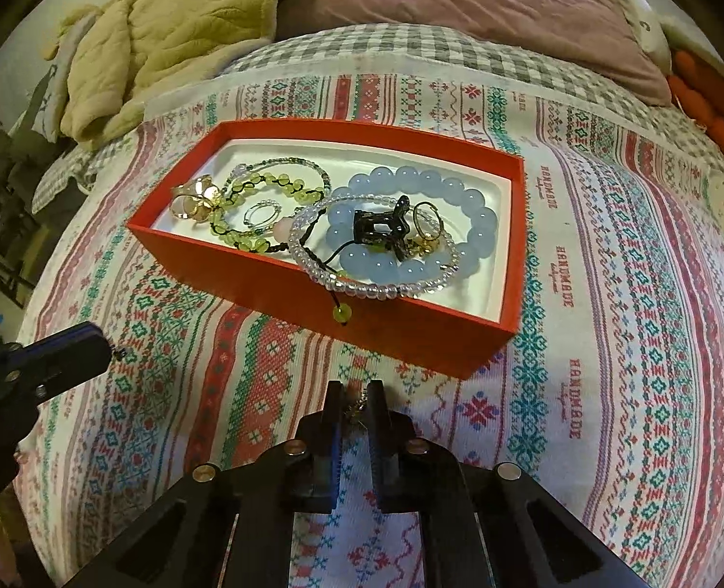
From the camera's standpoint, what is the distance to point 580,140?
0.675ft

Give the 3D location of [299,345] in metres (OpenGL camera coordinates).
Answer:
(-0.028, -0.023, -0.130)

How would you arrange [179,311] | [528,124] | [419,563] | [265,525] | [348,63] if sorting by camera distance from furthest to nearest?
[348,63], [528,124], [179,311], [419,563], [265,525]

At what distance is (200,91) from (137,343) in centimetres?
31.4

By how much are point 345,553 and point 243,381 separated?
0.090m

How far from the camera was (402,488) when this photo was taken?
0.207 ft

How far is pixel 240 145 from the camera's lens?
158 millimetres

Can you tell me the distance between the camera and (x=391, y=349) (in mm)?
116

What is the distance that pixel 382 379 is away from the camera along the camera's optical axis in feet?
0.398

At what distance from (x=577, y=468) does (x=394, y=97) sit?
30.4 cm

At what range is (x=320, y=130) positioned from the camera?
141 millimetres

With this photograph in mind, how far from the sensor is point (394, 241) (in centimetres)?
10.9

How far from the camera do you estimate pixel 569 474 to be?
8.8 centimetres

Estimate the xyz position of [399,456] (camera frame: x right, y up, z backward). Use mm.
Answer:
(11, -44, -73)

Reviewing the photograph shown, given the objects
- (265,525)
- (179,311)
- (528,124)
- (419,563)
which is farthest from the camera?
(528,124)

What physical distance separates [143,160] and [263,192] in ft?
1.048

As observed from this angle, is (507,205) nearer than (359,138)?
Yes

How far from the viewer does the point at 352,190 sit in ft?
0.411

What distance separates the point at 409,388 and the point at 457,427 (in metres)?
0.026

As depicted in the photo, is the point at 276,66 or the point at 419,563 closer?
the point at 419,563

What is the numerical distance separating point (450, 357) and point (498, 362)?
0.037 meters

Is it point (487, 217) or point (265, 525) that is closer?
point (265, 525)

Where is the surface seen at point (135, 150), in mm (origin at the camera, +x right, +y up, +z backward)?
(-326, 217, -303)
